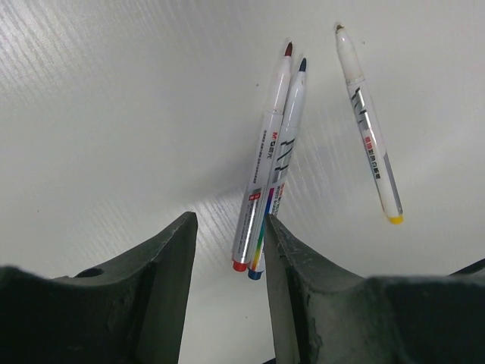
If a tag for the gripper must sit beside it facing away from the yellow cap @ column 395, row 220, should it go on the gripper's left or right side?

left

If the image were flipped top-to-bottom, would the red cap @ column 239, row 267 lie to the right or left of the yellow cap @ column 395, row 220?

left

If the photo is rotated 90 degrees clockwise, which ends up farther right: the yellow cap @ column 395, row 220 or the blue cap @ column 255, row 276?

the yellow cap

